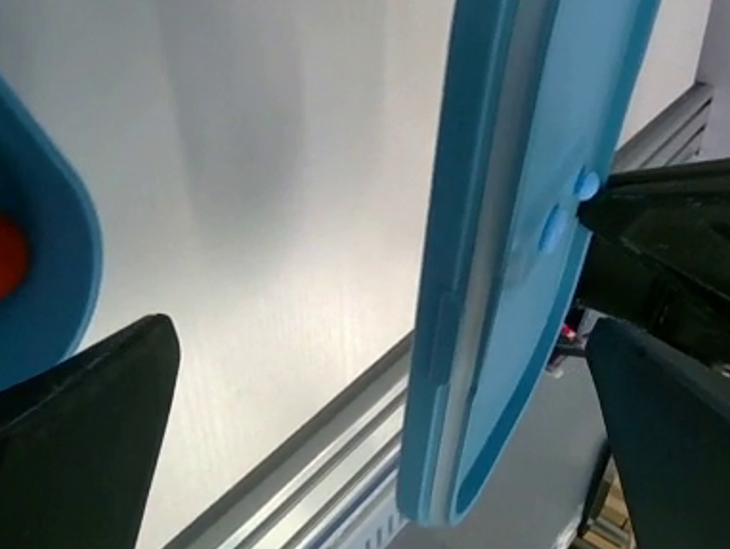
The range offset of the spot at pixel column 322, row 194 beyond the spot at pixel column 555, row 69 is 16.0 cm.
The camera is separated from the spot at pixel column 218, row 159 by 24.7 cm.
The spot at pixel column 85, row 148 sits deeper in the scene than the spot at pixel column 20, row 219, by 3.4 cm.
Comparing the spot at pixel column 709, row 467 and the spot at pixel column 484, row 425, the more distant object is the spot at pixel column 484, row 425.
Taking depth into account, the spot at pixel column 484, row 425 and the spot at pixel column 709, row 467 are 11.6 cm apart.
